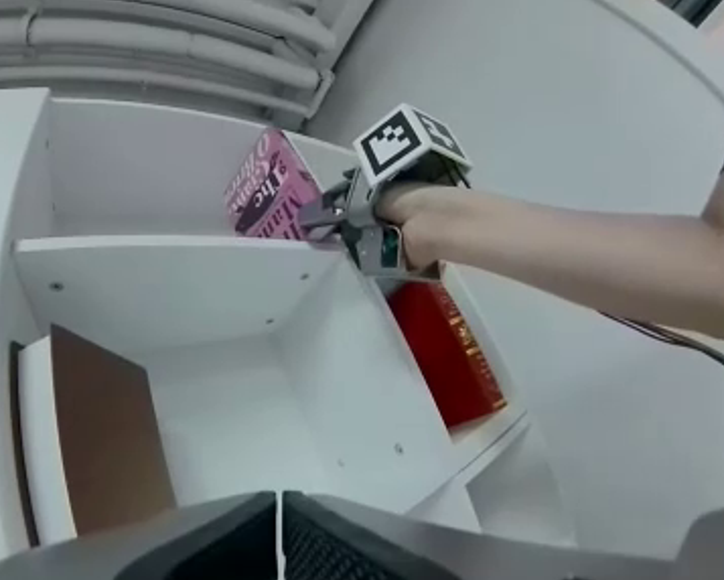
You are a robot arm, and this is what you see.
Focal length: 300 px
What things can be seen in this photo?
A white shelf unit, a pink book, a red book, a brown-covered item, pipes, and an arm with a gripper and a marker cube.

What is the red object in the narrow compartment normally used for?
Reading

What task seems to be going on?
Handling a book on a shelf

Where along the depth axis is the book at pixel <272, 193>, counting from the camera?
Around 46.4 centimeters.

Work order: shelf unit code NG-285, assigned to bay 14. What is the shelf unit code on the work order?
NG-285

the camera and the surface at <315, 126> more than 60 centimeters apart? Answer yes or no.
Yes.

